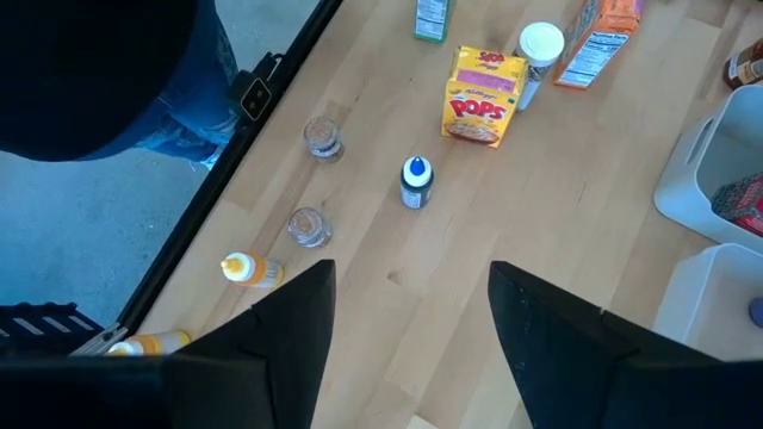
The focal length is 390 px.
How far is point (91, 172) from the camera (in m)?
1.435
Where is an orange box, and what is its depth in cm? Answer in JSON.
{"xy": [602, 29], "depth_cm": 38.6}
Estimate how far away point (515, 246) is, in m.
0.450
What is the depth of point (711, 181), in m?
0.449
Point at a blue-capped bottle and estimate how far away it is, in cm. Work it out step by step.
Position in the image: (417, 174)
Edge pixels: (401, 182), (432, 182)
Size in the image = 432 - 401 = 31 px
Actual size ≈ 3.1 cm
Distance from the camera = focal length × actual size / size in the image = 390 × 3.1 / 31 = 39.0 cm
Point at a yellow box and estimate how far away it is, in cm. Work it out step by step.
Position in the image: (485, 82)
Edge pixels: (447, 87), (515, 104)
Size in the image = √((515 - 447)² + (104 - 87)²) = 70 px
Actual size ≈ 6.9 cm
Distance from the camera = focal length × actual size / size in the image = 390 × 6.9 / 70 = 38.4 cm
